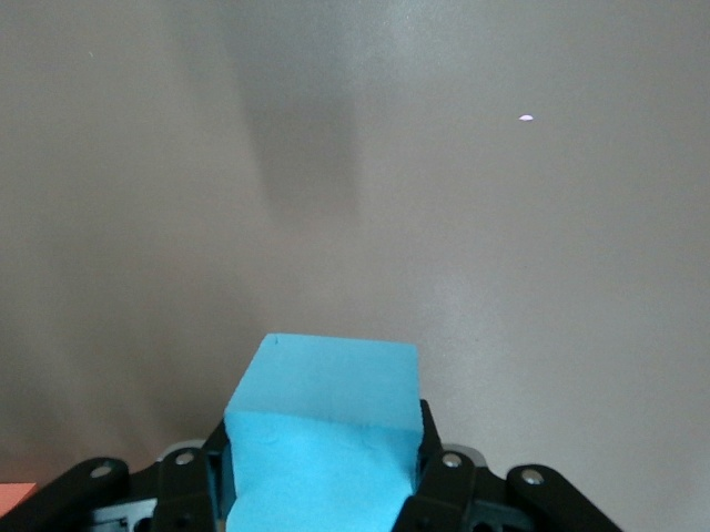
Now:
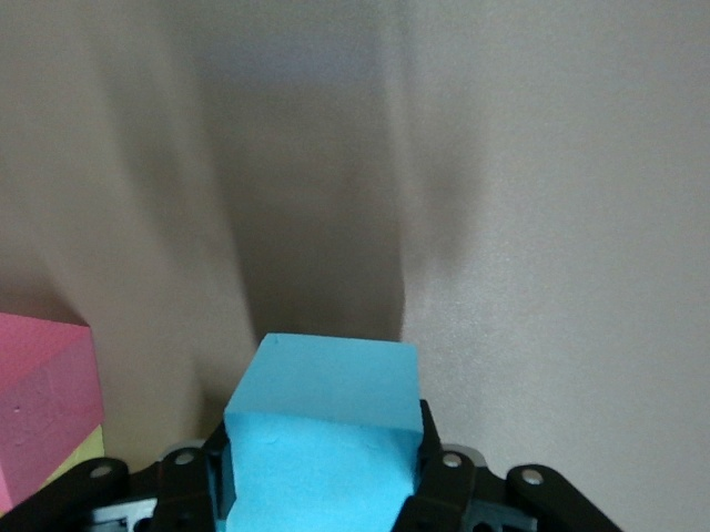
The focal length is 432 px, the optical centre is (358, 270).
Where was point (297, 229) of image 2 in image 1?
hidden
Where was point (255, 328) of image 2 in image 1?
hidden
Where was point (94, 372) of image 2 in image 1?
hidden
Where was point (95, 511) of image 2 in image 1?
on the gripper
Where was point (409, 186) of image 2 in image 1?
hidden
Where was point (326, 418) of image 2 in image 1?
moved
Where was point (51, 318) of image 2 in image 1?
hidden
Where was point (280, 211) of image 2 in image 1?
hidden
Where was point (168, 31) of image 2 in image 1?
[207, 368]
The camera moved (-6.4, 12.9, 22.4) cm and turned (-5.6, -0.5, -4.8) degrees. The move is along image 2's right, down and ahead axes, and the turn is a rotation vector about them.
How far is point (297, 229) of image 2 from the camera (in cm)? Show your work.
Same point in image 1: hidden, so can't triangulate
Estimated depth ≈ 18.5 cm
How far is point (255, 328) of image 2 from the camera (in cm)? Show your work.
Same point in image 1: hidden, so can't triangulate
Estimated depth ≈ 20.5 cm
